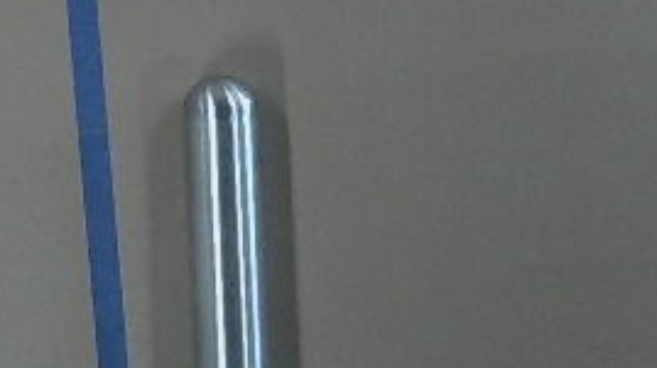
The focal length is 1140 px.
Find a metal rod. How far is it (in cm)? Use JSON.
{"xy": [221, 114], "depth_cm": 35.6}
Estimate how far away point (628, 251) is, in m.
0.38
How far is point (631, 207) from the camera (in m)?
0.38
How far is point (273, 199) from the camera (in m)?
0.38
